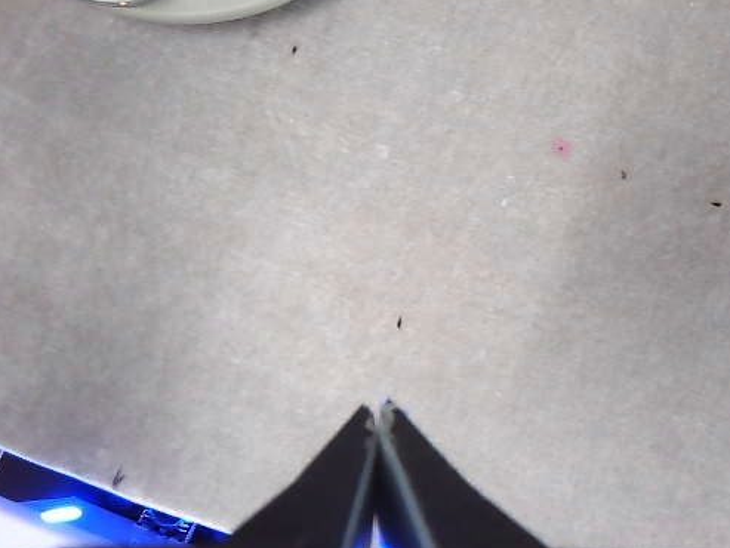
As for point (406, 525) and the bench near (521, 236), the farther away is the bench near (521, 236).
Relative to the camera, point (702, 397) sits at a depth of 34.7 centimeters.
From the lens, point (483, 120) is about 37.6 centimeters away.
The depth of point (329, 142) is 37.5 centimeters.
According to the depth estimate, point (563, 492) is 34.0 centimeters from the camera.
